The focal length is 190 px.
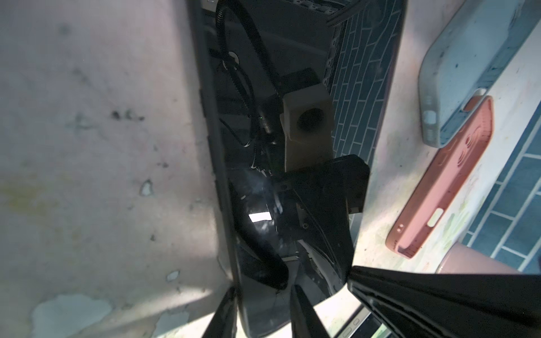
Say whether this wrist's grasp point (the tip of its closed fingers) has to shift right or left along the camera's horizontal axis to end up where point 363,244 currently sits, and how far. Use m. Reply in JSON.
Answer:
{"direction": "right", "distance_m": 0.083}

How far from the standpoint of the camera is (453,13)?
10.7 cm

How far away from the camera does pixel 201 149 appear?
6.2 centimetres

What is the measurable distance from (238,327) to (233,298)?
34mm

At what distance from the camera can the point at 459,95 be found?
14.3 cm

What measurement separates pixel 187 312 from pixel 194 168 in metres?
0.06

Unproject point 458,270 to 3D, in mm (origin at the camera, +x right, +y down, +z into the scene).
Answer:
(378, 154, 365)

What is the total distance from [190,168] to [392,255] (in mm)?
230

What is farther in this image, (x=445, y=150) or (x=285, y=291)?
(x=445, y=150)

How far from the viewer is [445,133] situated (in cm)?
14.4

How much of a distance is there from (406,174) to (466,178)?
0.399ft

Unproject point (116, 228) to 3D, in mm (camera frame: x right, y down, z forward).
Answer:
(-44, 12, 57)

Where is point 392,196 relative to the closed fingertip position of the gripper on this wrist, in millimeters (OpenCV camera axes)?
(104, -42, 58)

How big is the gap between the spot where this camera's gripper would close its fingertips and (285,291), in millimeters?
18

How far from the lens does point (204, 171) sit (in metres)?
0.07

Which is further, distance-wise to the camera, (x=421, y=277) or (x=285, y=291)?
(x=285, y=291)

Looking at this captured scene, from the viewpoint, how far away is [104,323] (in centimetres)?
6.5

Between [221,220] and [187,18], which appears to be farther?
[221,220]

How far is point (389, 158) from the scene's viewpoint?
12.9 cm

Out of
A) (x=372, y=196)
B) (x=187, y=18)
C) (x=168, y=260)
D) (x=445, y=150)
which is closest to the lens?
(x=187, y=18)

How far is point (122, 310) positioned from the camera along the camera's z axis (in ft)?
0.22

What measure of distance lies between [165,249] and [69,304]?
29 millimetres

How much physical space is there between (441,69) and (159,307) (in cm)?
18.0

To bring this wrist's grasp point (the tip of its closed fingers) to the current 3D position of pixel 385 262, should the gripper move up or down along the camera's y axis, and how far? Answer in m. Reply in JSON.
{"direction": "down", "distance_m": 0.027}

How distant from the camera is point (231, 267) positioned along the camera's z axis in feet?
0.29

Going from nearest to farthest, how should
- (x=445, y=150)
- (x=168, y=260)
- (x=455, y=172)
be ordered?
(x=168, y=260) → (x=445, y=150) → (x=455, y=172)

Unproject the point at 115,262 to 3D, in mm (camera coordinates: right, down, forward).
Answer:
(-47, 23, 60)
